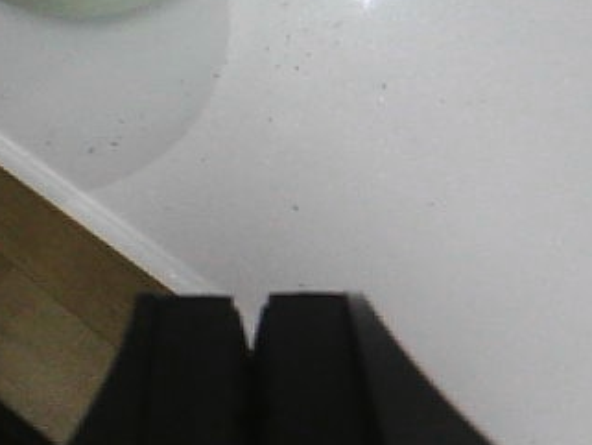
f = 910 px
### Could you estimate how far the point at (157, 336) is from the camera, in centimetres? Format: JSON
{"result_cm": 10.1}

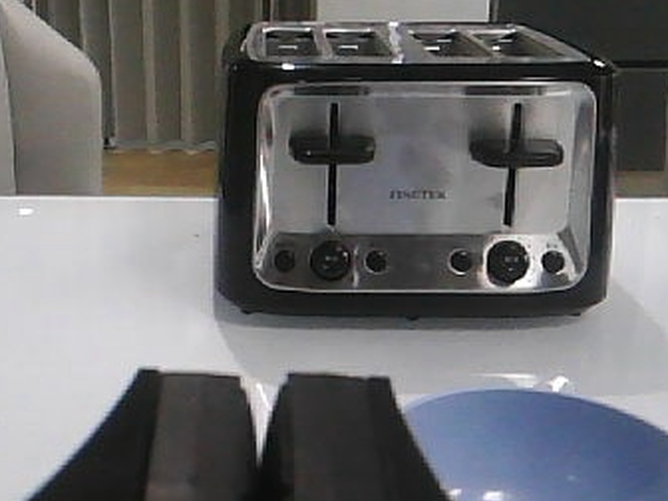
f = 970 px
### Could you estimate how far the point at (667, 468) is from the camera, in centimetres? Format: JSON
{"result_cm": 41.9}

